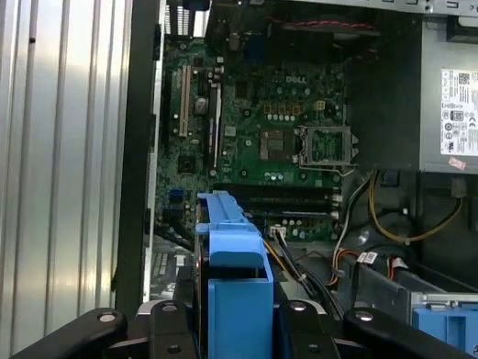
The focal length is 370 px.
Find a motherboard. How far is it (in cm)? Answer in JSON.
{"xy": [255, 129], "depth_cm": 45.7}
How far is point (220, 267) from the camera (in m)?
0.124
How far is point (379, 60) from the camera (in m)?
0.397
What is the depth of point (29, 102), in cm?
46.3
